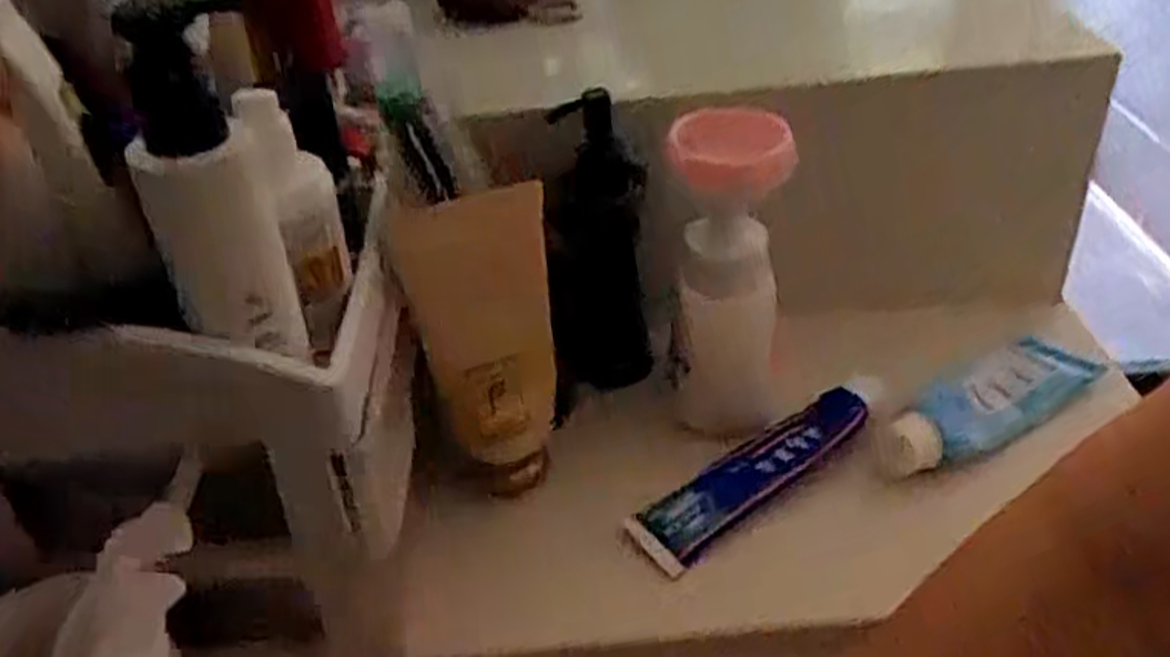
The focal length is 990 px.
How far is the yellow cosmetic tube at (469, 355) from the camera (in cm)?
49.6
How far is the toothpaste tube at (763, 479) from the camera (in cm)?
53.1
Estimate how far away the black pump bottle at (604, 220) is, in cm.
60.9
